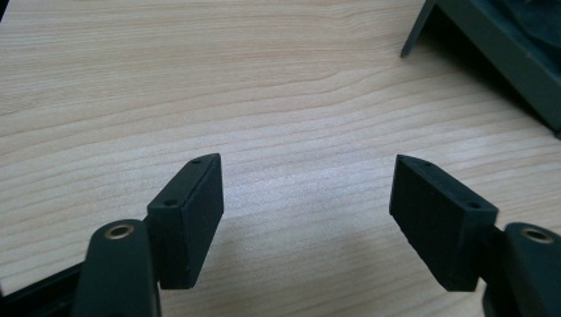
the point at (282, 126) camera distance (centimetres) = 14.3
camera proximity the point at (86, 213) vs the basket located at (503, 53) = point at (86, 213)
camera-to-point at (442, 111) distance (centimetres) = 15.2
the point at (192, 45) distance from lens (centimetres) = 16.8
